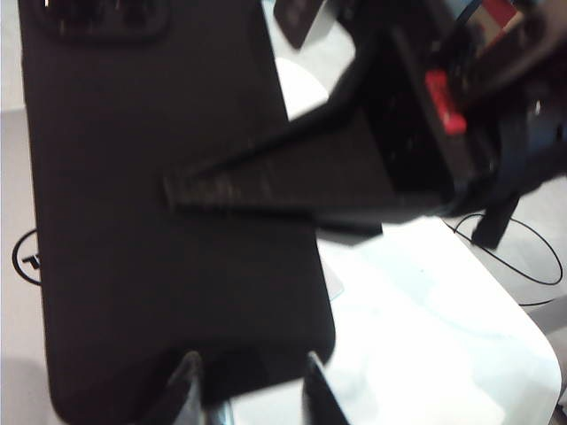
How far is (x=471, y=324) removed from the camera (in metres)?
0.37

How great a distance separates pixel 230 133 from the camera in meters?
0.13

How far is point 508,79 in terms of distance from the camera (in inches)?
4.13

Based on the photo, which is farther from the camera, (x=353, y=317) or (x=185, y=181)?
(x=353, y=317)

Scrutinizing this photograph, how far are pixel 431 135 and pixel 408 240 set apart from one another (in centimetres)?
30.3

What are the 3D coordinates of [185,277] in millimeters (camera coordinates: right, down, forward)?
(-29, 18, 112)

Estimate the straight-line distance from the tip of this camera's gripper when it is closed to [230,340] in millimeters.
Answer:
18

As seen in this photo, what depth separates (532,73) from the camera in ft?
0.35

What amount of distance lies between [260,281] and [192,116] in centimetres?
5.7

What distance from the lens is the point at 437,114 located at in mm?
116

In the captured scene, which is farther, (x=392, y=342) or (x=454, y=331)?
(x=454, y=331)

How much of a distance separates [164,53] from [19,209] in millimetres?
164

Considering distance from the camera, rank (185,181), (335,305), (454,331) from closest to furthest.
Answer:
(185,181)
(335,305)
(454,331)

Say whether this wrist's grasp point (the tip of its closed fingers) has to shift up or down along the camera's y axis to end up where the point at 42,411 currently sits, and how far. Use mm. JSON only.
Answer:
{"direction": "down", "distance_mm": 54}

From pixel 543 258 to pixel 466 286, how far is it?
1605 mm

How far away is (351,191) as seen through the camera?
0.419 ft

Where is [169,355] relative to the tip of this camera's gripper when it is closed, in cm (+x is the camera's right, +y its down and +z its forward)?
(-2.3, -0.1, 1.1)

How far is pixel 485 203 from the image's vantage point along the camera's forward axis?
146 millimetres

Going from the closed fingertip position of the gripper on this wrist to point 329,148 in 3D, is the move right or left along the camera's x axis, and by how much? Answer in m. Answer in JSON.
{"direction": "right", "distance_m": 0.022}

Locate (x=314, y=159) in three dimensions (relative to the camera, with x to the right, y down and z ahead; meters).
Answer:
(0.007, -0.018, 0.131)

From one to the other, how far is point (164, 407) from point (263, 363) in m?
0.04

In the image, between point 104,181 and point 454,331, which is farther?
point 454,331

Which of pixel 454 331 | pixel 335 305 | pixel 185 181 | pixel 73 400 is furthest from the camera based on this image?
pixel 454 331

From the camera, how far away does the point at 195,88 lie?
13.2 cm

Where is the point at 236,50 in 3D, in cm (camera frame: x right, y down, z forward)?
(-1.9, -5.7, 14.1)

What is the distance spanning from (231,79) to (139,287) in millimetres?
74

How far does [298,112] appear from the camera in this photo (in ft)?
1.47
